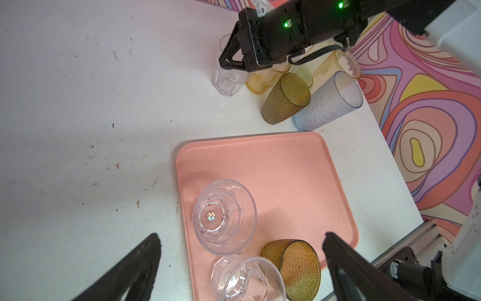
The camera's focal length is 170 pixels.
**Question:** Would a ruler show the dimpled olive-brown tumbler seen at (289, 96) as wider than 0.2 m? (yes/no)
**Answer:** No

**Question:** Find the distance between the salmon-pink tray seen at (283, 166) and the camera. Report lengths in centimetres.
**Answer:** Somewhere near 38 cm.

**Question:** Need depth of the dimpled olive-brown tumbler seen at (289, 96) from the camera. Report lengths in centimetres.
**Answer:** I'd estimate 35 cm.

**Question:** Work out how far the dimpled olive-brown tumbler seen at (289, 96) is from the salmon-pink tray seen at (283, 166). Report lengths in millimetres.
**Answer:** That's roughly 143 mm.

